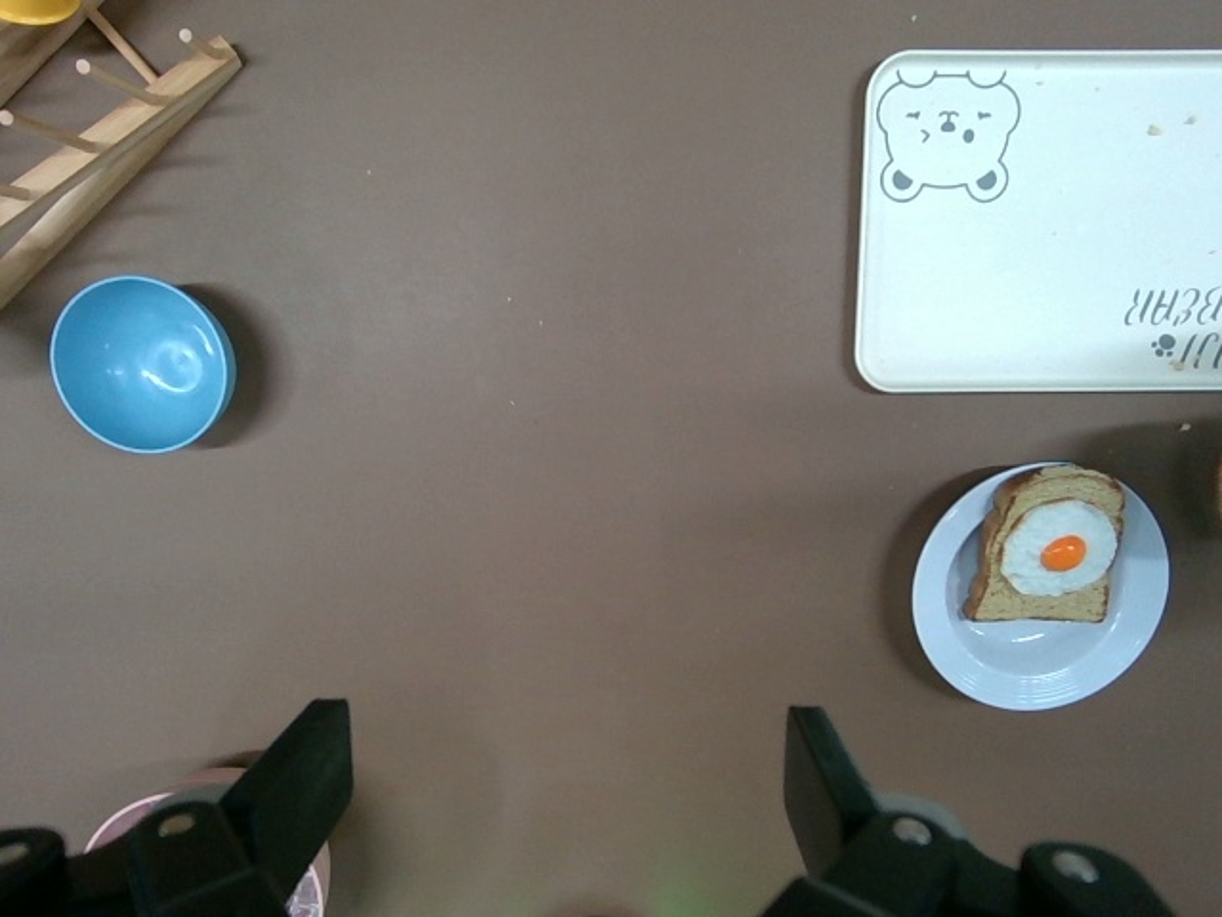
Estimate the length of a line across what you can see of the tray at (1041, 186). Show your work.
Physical size ≈ 27.0 cm
Edges: (1038, 52), (1038, 390)
Size in the image = 390 - 52 = 338 px
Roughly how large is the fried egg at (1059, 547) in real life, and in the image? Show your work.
Physical size ≈ 9.3 cm
Edges: (1001, 564), (1115, 531)
Size in the image = √((1115 - 1001)² + (564 - 531)²) = 119 px
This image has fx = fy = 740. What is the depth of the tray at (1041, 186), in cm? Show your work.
Depth = focal length · physical size / size in the image = 740 · 27.0 / 338 = 59.1 cm
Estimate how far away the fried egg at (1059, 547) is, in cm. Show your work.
Depth = focal length · physical size / size in the image = 740 · 9.3 / 119 = 57.8 cm
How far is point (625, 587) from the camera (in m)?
0.653
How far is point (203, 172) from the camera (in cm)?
59.0
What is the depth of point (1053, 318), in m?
0.619
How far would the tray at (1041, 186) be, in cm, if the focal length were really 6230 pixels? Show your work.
Depth = focal length · physical size / size in the image = 6230 · 27.0 / 338 = 497.7 cm
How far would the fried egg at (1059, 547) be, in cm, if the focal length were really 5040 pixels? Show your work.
Depth = focal length · physical size / size in the image = 5040 · 9.3 / 119 = 393.9 cm
